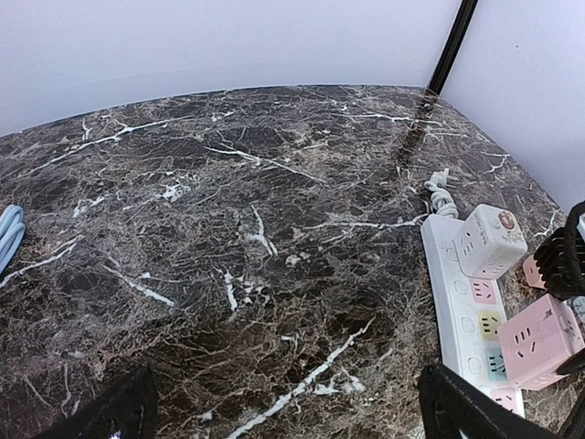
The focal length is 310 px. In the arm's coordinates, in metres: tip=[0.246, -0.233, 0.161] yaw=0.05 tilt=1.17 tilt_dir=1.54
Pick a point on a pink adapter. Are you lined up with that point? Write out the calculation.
Pink adapter: at (541, 337)
Going straight down, the gripper lands at: (254, 427)
Error right in the image ≈ 0.207 m
Error up in the image ≈ 0.029 m
Image right, in the arm's axes = (cos(yaw), sin(yaw)) = (cos(0.05), sin(0.05)) = (0.999, 0.050)
Image up, in the arm's axes = (-sin(yaw), cos(yaw)) = (-0.050, 0.999)
Move = error right * image right + error up * image up = 0.207 * (0.999, 0.050) + 0.029 * (-0.050, 0.999) = (0.205, 0.039) m
New position = tip + move = (0.246, -0.233) + (0.205, 0.039) = (0.451, -0.194) m
Distance to move = sqrt(0.205^2 + 0.039^2) = 0.209 m
Lined up (within 0.02 m)? 0.209 >= 0.02, so no
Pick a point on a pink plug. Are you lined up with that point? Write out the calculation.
Pink plug: at (533, 274)
Going straight down, the gripper lands at: (254, 427)
Error right in the image ≈ 0.363 m
Error up in the image ≈ 0.147 m
Image right, in the arm's axes = (cos(yaw), sin(yaw)) = (cos(0.05), sin(0.05)) = (0.999, 0.050)
Image up, in the arm's axes = (-sin(yaw), cos(yaw)) = (-0.050, 0.999)
Move = error right * image right + error up * image up = 0.363 * (0.999, 0.050) + 0.147 * (-0.050, 0.999) = (0.355, 0.165) m
New position = tip + move = (0.246, -0.233) + (0.355, 0.165) = (0.601, -0.068) m
Distance to move = sqrt(0.355^2 + 0.165^2) = 0.391 m
Lined up (within 0.02 m)? 0.391 >= 0.02, so no
